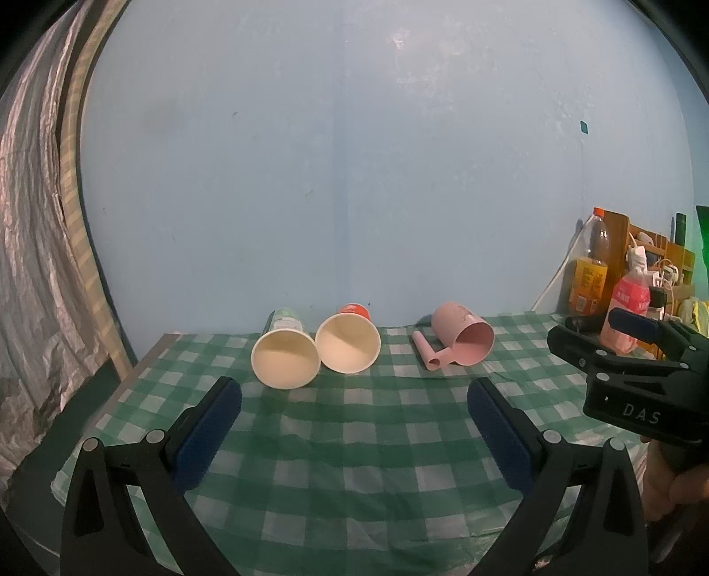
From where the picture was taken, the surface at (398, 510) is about 0.179 metres away.
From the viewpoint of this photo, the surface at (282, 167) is 0.387 metres away.
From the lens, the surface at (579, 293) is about 0.463 metres away.
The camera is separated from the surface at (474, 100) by 0.361 metres.
